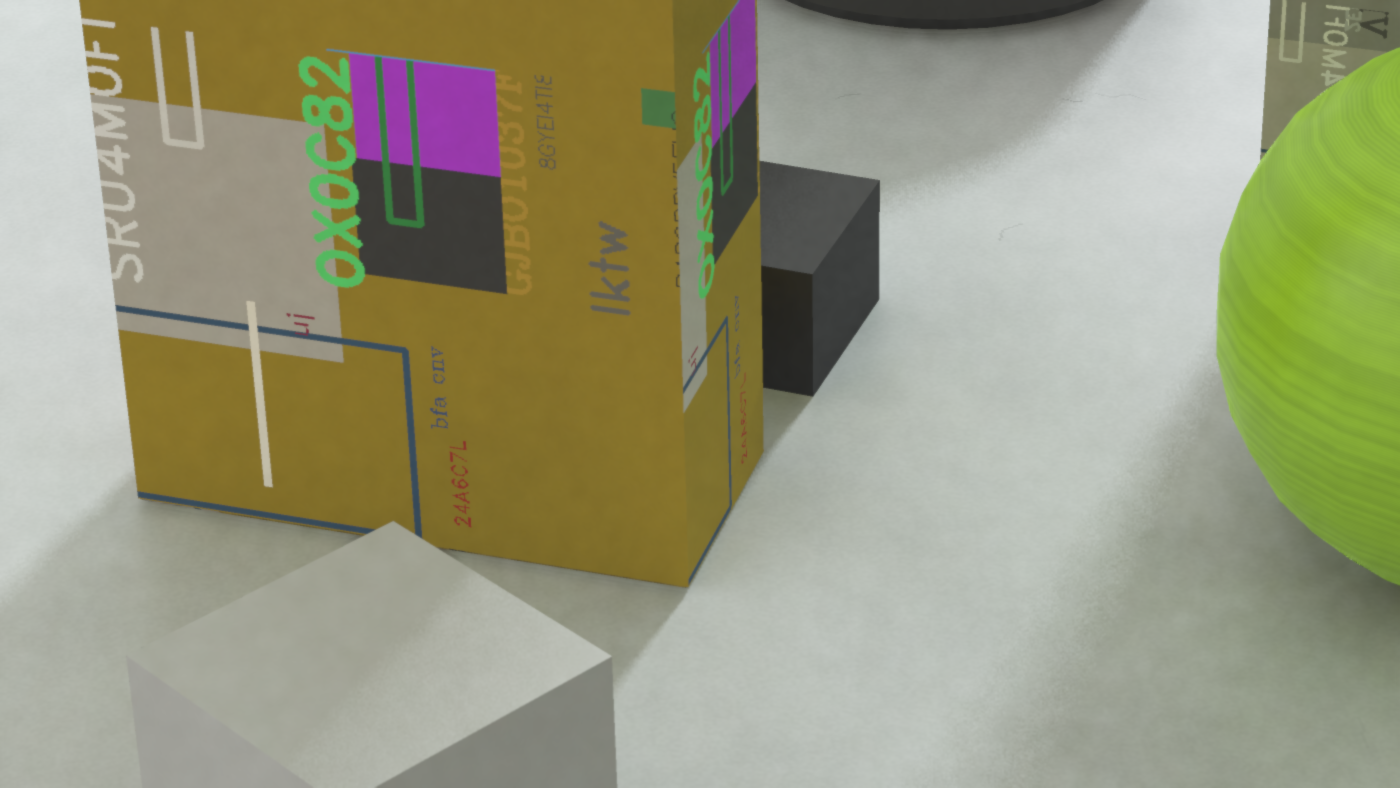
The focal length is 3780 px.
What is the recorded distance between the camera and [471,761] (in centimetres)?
45.0

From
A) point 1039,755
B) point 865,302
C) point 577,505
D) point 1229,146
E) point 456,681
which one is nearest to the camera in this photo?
point 456,681

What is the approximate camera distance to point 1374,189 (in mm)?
504

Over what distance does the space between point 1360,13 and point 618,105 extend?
0.422ft

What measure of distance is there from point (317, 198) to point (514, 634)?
93 millimetres

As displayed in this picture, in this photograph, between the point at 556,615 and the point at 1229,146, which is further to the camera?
the point at 1229,146

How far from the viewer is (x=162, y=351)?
0.55 metres

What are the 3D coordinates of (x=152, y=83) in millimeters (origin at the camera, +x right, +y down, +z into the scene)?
(-77, -44, 530)

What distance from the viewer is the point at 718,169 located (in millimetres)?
531

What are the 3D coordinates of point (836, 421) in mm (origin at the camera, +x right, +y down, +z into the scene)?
(21, 4, 586)

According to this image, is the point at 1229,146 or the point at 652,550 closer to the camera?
the point at 652,550

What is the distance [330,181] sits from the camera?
52.9 cm

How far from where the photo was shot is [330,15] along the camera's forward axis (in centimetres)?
51.5

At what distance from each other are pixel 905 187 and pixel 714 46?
0.14 m

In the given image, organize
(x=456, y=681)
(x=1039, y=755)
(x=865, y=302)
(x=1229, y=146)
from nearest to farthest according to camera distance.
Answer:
(x=456, y=681), (x=1039, y=755), (x=865, y=302), (x=1229, y=146)

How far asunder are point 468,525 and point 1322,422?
0.416 feet

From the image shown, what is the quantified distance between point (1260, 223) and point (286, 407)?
0.471 ft

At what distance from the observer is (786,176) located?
0.61 m

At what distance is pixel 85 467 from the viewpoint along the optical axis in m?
0.58

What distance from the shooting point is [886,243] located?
63.4 cm

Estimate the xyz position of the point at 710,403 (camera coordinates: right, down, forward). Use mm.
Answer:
(2, 1, 544)

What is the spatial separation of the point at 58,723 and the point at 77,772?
0.040ft
